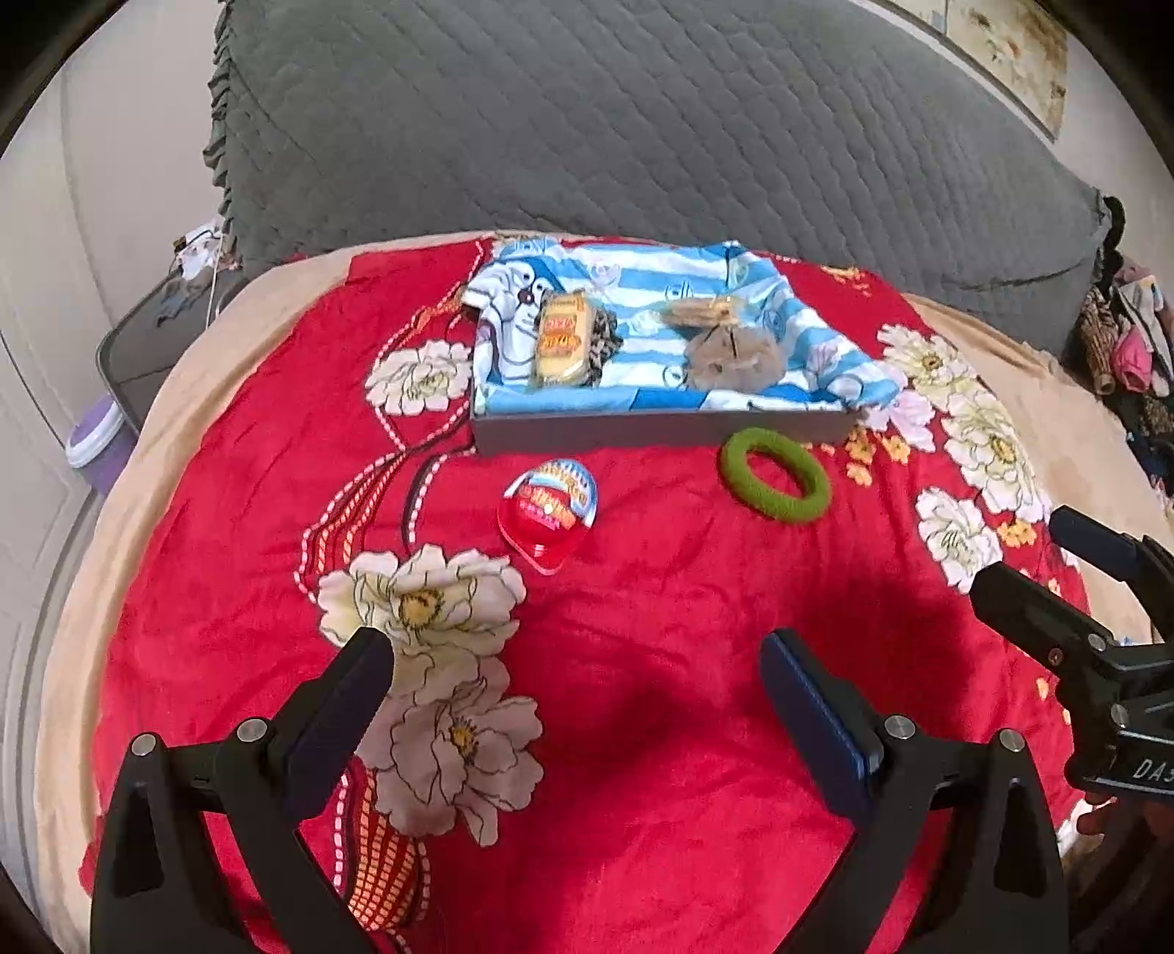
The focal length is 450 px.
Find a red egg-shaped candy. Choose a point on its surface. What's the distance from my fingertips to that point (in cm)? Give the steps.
Where the fingertips would meet: pixel (579, 620), depth: about 13.1 cm
Red egg-shaped candy: pixel (549, 511), depth: about 25.3 cm
Forward = object depth - fingertip depth = 25.3 - 13.1 = 12.2 cm
Right of the fingertips: about -1.7 cm
Down from the fingertips: about -3.0 cm
Total distance = sqrt(forward^2 + right^2 + down^2) = sqrt(12.2^2 + (-1.7)^2 + (-3.0)^2) = 12.7 cm
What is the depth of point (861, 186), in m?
0.526
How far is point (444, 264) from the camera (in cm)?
47.7
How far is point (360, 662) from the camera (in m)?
0.087
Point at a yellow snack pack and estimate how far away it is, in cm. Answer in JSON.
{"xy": [565, 338], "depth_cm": 32.5}
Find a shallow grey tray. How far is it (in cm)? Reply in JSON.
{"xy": [660, 430], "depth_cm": 30.8}
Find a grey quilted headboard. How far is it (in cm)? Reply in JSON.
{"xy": [624, 124], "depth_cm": 48.7}
